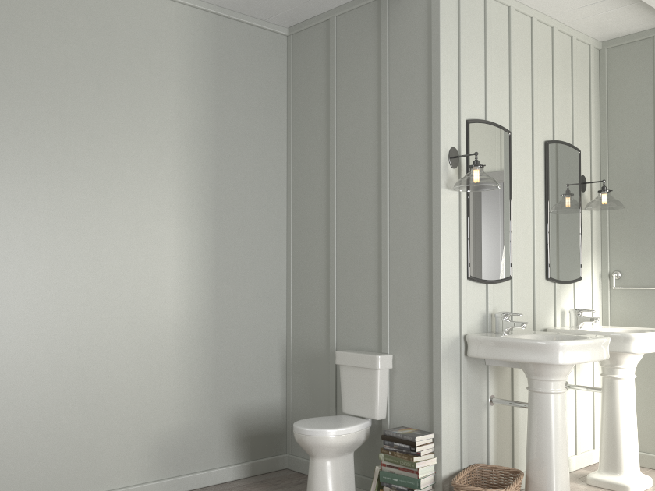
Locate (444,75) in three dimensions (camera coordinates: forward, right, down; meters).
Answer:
(3.57, 0.59, -0.86)

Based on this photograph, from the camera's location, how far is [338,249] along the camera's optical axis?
4.03 m

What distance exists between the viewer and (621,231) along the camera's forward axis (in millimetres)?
4669

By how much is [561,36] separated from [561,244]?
1.30 metres

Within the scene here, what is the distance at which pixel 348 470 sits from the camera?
3570mm

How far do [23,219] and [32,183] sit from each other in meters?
0.18

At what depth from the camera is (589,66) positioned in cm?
471

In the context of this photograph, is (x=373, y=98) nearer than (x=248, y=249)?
Yes

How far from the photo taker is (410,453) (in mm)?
3387

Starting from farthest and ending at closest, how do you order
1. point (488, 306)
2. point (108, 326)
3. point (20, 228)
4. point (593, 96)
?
point (593, 96), point (488, 306), point (108, 326), point (20, 228)

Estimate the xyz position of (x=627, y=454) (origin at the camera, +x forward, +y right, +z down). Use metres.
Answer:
(3.98, 1.68, 1.18)

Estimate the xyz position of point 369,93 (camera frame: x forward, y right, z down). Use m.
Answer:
(3.90, 0.24, -0.85)

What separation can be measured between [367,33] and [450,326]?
5.56 ft

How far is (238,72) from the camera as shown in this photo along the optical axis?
13.6 feet

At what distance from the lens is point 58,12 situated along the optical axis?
336 cm

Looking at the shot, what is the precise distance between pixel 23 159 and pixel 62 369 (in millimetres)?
1034

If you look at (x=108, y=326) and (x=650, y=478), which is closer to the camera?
(x=108, y=326)

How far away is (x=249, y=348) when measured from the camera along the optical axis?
4107 mm

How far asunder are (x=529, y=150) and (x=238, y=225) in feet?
5.77

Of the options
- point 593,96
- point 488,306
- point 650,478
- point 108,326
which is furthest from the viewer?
point 593,96

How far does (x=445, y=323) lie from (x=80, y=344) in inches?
72.2

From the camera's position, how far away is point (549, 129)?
4.31m

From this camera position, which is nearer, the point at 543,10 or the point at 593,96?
the point at 543,10
